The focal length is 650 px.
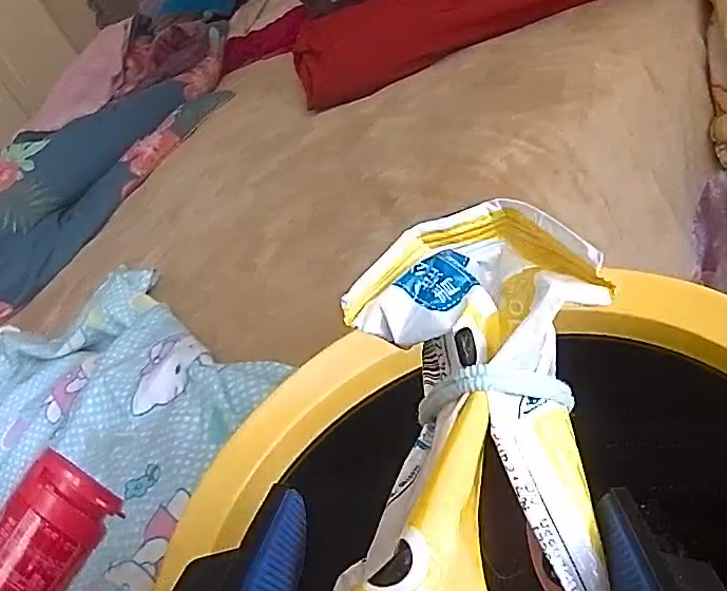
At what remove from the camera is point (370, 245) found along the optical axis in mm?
450

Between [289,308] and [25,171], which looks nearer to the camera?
[289,308]

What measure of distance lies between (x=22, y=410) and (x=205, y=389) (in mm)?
289

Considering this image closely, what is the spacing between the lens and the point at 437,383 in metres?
0.11

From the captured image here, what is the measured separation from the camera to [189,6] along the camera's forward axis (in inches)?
58.62

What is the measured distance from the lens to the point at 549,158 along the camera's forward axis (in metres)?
0.46

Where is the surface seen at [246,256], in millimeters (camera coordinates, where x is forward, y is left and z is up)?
(562, 103, 34)

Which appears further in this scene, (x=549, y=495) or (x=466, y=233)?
(x=466, y=233)

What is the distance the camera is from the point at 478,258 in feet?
0.42

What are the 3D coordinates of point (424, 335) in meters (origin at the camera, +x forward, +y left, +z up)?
(0.122, -0.012, -0.007)

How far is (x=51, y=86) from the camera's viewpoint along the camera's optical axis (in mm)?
2796

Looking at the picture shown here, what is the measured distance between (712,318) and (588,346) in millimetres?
56

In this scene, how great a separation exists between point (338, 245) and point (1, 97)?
113.48 inches

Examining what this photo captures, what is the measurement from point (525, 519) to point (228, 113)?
3.497ft

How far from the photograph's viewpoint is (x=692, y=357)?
0.711ft

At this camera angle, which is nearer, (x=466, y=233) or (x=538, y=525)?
(x=538, y=525)

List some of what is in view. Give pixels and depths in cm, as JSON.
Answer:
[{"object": "tied snack bag", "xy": [488, 494], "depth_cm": 10.1}]

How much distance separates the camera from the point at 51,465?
0.16 metres
